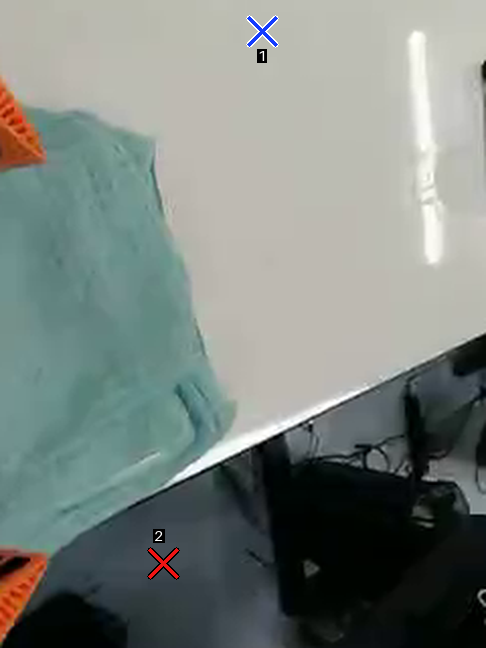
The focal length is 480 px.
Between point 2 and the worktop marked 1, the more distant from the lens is point 2.
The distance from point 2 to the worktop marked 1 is 120.9cm.
